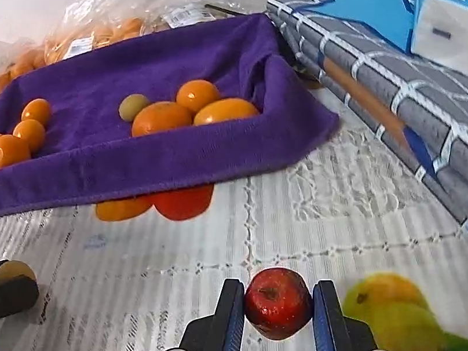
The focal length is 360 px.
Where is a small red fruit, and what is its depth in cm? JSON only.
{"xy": [278, 309], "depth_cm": 11.0}
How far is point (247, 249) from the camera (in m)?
0.18
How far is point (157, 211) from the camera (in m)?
0.21
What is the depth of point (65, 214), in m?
0.21
